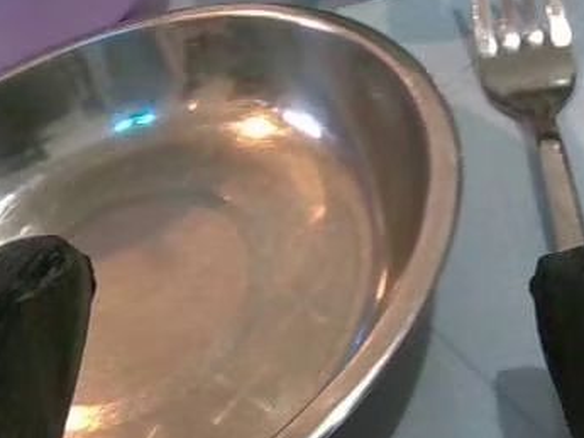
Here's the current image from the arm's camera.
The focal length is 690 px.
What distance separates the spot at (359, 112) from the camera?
About 16.5cm.
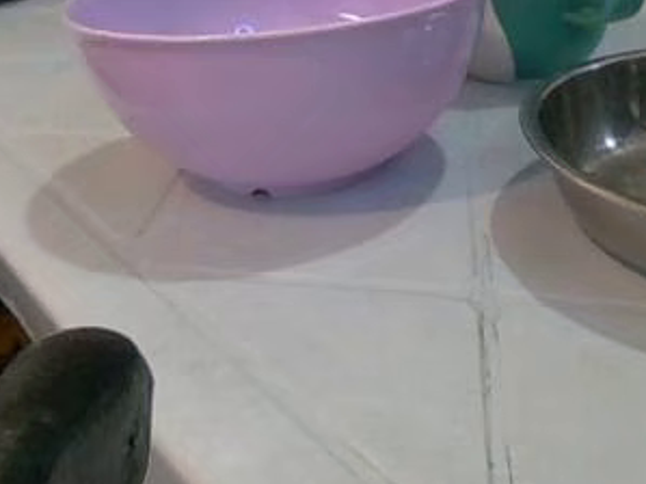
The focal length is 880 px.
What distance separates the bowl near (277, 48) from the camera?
About 25.1cm.
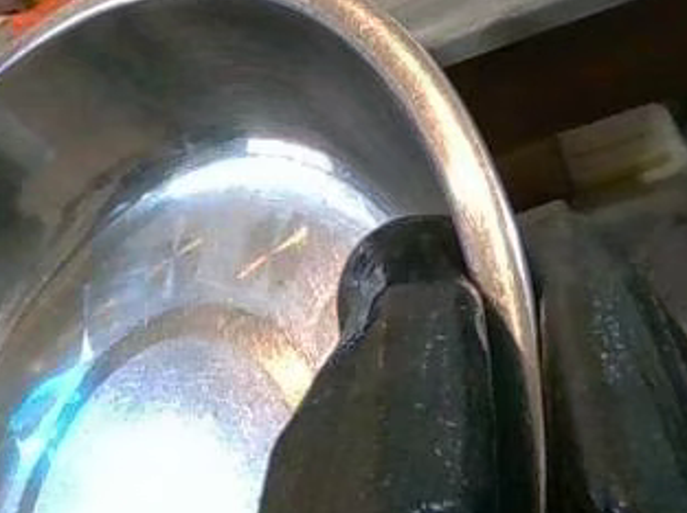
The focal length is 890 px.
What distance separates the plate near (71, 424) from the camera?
About 17.8cm.
